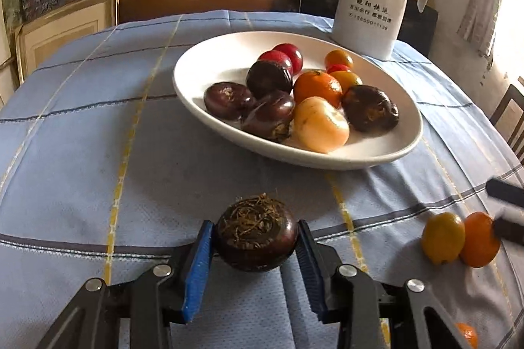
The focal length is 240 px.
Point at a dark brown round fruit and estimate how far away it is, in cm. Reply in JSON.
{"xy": [256, 233], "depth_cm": 10.5}
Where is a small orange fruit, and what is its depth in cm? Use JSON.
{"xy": [313, 82], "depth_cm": 18.5}
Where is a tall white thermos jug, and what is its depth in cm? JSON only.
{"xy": [370, 10], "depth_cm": 31.6}
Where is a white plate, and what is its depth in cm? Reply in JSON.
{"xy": [224, 58], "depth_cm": 26.0}
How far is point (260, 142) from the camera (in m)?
0.137
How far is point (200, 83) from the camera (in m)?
0.218
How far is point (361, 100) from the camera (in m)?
0.181
